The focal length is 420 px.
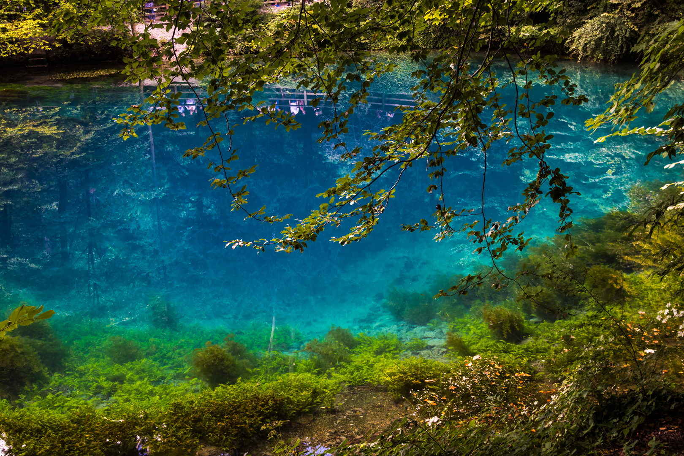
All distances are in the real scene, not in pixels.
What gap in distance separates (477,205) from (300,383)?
8431 mm

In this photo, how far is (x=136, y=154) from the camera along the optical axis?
13.3 metres

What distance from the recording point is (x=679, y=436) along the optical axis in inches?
99.6

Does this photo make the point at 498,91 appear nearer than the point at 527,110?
No

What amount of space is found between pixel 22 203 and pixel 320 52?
11.1 m

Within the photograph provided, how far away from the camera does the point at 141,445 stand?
3.98 meters

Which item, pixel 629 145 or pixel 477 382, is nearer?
pixel 477 382

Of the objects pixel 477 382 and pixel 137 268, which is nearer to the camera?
pixel 477 382

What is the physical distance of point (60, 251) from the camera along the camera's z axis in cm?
900

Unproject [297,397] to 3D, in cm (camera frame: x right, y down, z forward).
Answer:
(-50, 191, 471)

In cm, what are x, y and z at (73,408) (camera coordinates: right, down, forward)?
(-306, 207, 475)

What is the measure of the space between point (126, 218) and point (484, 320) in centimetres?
869

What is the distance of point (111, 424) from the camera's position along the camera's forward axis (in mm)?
4105

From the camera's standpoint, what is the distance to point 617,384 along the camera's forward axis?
10.2 feet

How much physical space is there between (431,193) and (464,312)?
19.4ft

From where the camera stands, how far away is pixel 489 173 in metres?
12.9

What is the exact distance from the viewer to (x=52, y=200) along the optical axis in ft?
35.2

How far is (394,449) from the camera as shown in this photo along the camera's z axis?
107 inches

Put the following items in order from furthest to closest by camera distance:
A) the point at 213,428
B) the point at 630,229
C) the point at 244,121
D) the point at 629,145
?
1. the point at 629,145
2. the point at 630,229
3. the point at 213,428
4. the point at 244,121

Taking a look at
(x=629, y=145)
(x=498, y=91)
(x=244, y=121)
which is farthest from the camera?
(x=498, y=91)

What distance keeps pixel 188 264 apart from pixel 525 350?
6739 mm

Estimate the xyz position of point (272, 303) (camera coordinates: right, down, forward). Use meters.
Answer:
(-1.32, 1.43, 7.89)

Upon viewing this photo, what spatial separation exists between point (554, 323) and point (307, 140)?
1084 cm
